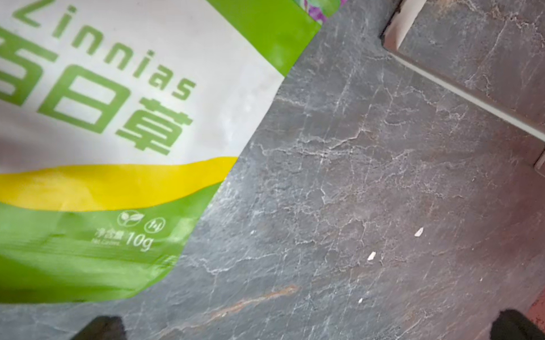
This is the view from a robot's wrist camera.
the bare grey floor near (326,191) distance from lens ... 19.6 cm
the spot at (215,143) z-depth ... 13.6 cm
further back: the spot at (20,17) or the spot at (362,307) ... the spot at (362,307)
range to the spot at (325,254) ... 22.7 cm
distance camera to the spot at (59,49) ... 9.4 cm
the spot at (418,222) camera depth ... 27.2 cm
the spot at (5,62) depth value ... 9.1 cm
